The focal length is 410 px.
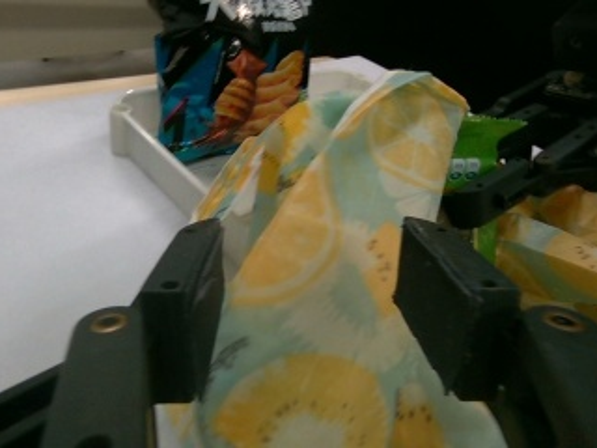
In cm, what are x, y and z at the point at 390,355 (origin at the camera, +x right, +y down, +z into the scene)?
(2.3, 3.3, 10.5)

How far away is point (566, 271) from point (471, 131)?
0.077m

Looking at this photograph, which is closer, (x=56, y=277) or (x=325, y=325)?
(x=325, y=325)

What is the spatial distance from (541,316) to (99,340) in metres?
0.075

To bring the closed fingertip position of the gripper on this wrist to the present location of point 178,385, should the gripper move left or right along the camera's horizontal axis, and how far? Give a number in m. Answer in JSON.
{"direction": "left", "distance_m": 0.025}

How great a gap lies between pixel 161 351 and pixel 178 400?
0.012 meters

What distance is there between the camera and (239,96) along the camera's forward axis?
0.286m

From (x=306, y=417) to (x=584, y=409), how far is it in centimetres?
5.8

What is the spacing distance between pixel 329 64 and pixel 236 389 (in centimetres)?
60.1

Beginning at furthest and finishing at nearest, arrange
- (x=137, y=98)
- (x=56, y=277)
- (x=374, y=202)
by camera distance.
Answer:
(x=137, y=98), (x=56, y=277), (x=374, y=202)

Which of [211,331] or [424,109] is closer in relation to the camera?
[211,331]

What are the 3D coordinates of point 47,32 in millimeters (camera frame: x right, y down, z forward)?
(-824, -629, 1269)

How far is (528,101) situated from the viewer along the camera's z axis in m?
0.250

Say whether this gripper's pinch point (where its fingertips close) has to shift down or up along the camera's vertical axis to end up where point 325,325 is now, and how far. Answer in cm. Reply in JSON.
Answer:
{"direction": "down", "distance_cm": 1.9}

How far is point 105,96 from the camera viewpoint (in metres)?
0.369

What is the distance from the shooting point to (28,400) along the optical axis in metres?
0.063

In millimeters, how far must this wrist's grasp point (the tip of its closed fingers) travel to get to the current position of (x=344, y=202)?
22

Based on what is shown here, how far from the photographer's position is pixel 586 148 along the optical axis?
0.663ft

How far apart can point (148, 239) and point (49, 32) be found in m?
1.408

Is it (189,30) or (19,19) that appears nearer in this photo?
(189,30)

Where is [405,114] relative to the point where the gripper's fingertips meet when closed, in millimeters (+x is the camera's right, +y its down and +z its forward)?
(34, -45, 27)

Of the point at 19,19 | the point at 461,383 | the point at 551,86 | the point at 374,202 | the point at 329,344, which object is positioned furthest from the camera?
the point at 19,19

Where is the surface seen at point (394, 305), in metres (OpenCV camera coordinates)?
(0.025, 0.021, 0.106)

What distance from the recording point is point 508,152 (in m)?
0.214

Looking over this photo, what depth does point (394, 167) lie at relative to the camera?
0.444ft

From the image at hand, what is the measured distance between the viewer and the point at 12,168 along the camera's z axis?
10.35 inches

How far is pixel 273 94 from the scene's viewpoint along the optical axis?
12.08 inches
